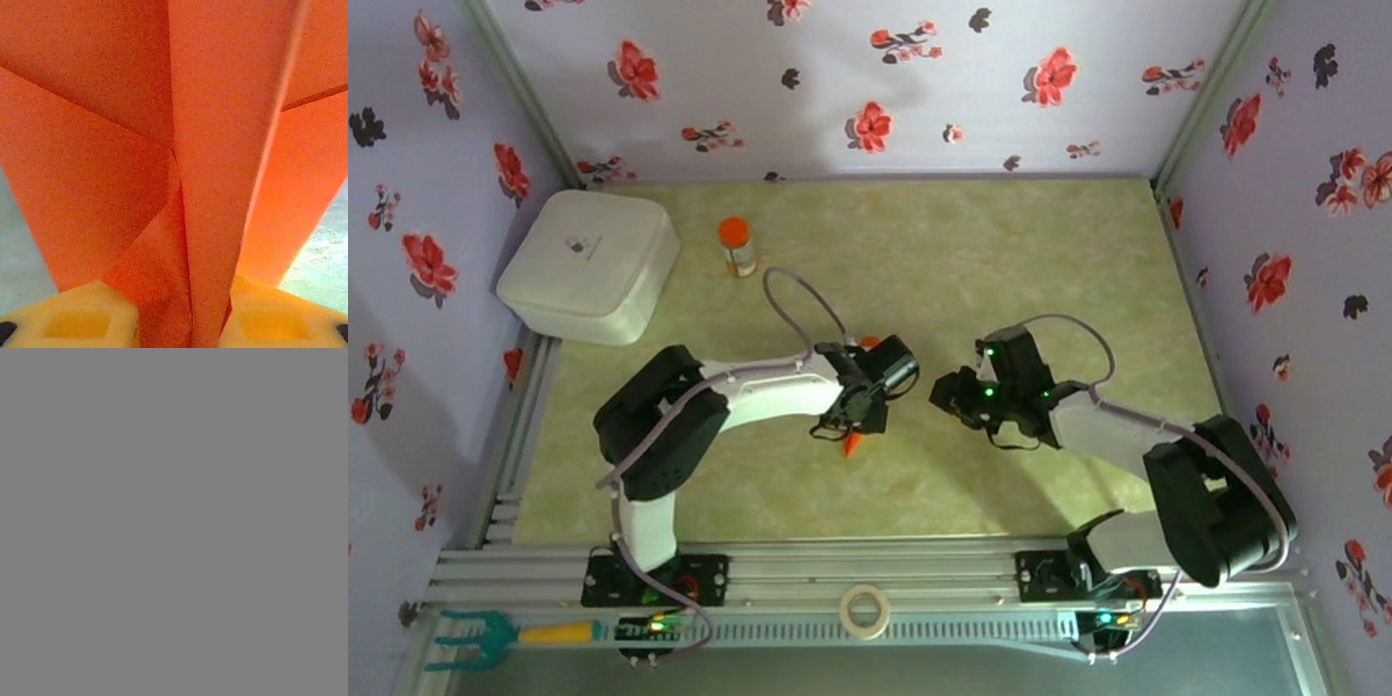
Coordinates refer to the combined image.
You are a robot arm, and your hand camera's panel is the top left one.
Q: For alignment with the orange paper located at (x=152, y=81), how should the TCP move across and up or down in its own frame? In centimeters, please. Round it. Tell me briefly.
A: 0 cm left and 5 cm up, then it's aligned.
